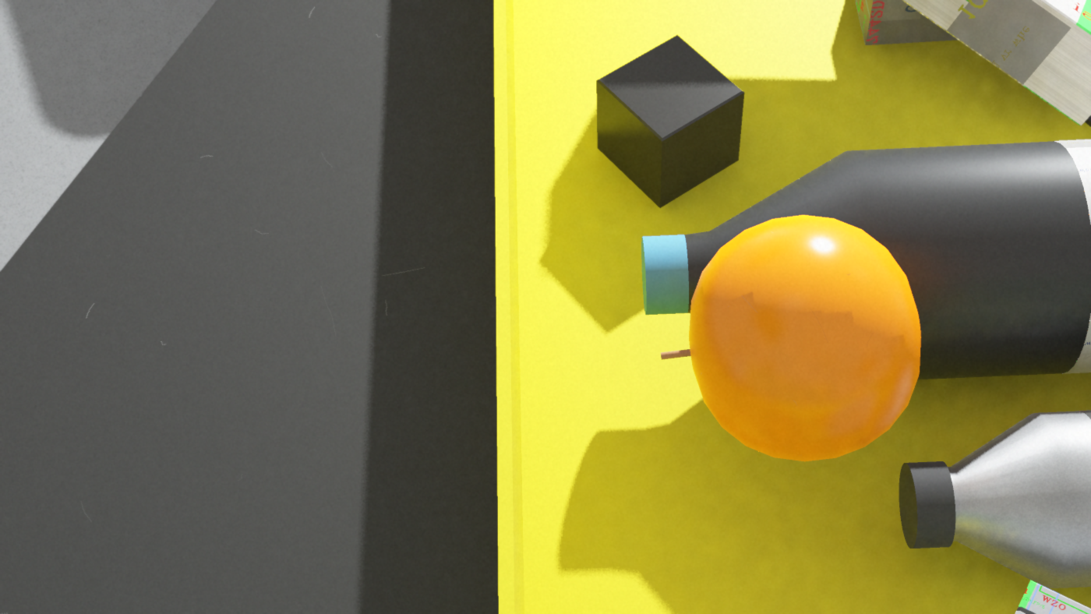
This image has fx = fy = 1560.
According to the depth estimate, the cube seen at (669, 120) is 64.3 cm from the camera.
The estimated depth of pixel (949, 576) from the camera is 56.5 cm.
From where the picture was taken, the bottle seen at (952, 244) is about 55.0 cm away.
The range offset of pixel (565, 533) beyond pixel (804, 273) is 9.2 cm.
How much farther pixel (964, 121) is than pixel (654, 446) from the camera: 9.3 cm.
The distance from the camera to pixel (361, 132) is 71.0 cm.
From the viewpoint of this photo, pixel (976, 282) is 55.1 cm away.
